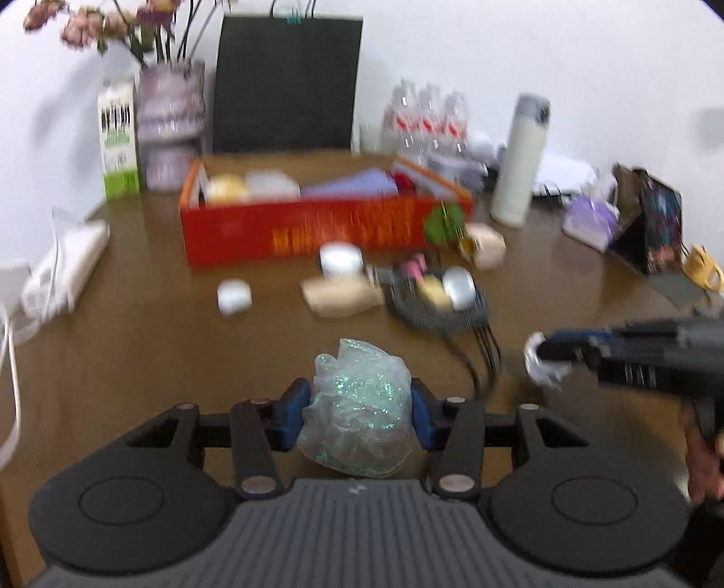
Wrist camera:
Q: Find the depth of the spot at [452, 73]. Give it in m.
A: 0.652
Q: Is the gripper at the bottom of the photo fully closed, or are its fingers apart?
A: Its fingers are apart, held open by the crumpled item between them.
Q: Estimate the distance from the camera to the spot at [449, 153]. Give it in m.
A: 0.731
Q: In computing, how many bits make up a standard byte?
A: A standard byte is made up of eight bits.
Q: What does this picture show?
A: A gripper holds a crumpled, shiny, translucent bundle above a brown table with a red box, bottles, a vase of flowers and various small items, while another gripper reaches in from the right.
